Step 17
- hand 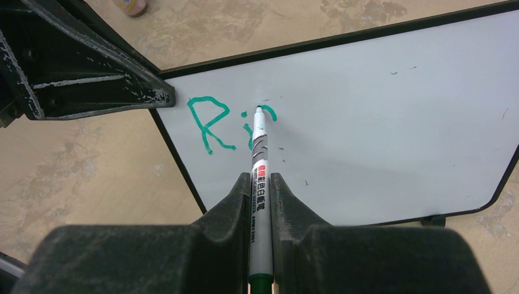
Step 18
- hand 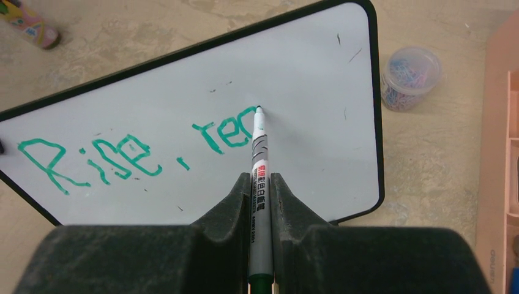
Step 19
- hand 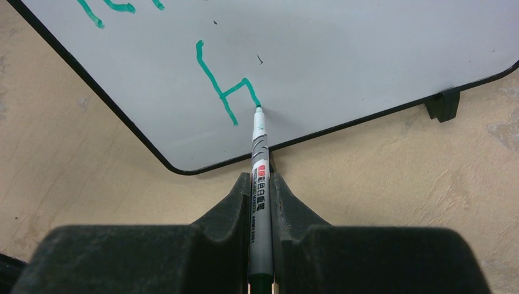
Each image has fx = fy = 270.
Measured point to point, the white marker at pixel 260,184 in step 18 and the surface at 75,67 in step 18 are 45.3 cm apart.
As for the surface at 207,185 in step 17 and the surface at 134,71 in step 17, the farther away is the surface at 207,185 in step 17.
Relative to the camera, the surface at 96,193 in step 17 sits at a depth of 37.8 cm.
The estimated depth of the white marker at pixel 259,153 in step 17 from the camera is 15.9 cm.
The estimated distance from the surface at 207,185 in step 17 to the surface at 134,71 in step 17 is 12.3 cm.
